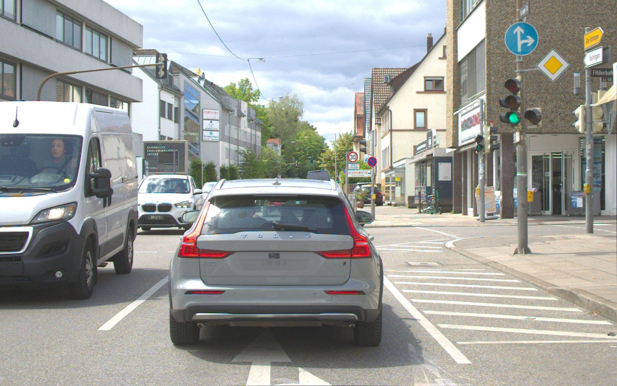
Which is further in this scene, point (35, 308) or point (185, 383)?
point (35, 308)

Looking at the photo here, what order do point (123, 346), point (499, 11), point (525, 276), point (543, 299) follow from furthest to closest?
1. point (499, 11)
2. point (525, 276)
3. point (543, 299)
4. point (123, 346)

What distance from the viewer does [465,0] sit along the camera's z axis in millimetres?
46282

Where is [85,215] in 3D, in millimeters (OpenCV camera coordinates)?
(-2692, 314, 13404)

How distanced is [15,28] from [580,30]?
993 inches

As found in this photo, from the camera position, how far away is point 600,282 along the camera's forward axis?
14.9m

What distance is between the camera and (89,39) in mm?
62513

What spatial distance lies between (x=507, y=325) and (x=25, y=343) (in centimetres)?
484

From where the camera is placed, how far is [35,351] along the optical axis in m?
9.53

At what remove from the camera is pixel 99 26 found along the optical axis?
2524 inches

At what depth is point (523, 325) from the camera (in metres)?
11.3

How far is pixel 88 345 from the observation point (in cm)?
990

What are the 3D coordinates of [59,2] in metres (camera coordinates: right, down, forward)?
(-12.59, -9.44, 56.20)

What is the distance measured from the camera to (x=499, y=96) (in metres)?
36.8

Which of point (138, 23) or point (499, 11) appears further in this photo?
point (138, 23)

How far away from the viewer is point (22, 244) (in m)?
13.0

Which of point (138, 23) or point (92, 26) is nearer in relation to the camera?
point (92, 26)

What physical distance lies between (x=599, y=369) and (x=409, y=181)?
67.3m

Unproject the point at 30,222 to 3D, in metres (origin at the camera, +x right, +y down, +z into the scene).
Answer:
(-3.26, 0.39, 12.99)

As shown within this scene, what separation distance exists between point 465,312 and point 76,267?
15.2 ft

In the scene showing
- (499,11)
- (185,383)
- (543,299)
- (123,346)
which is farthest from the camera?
(499,11)

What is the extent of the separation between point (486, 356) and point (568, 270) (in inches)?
301

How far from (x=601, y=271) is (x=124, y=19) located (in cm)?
5392
